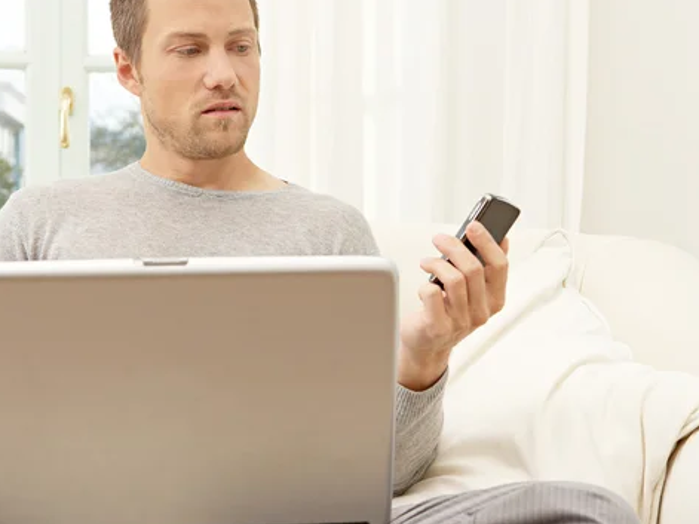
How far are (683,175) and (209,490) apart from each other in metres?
1.84

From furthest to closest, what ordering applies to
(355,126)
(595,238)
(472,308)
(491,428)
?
1. (355,126)
2. (595,238)
3. (491,428)
4. (472,308)

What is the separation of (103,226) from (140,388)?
0.66 m

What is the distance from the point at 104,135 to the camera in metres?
2.65

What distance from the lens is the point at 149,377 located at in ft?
2.59

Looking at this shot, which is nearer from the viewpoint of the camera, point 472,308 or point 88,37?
point 472,308

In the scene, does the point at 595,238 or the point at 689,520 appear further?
the point at 595,238

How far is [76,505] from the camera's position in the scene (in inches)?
32.7

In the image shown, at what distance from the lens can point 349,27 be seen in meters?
2.39

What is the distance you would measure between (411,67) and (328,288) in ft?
5.57

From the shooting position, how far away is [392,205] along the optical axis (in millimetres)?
2402

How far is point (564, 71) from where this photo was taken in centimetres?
243

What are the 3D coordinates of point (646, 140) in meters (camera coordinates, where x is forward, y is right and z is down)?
(2.46, 0.66, -0.27)

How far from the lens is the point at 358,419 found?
822 millimetres

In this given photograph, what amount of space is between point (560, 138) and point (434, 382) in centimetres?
132

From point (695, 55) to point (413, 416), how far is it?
4.88 ft

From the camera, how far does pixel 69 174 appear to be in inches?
102

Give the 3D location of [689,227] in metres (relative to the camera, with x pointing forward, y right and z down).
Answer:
(2.42, 0.74, -0.07)

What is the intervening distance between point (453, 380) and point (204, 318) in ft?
2.61

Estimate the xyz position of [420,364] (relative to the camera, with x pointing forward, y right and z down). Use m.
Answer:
(1.19, 0.08, 0.11)

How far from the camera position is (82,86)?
2.58m

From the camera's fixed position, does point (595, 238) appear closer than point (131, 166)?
No

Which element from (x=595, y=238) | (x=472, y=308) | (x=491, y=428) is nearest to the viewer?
(x=472, y=308)
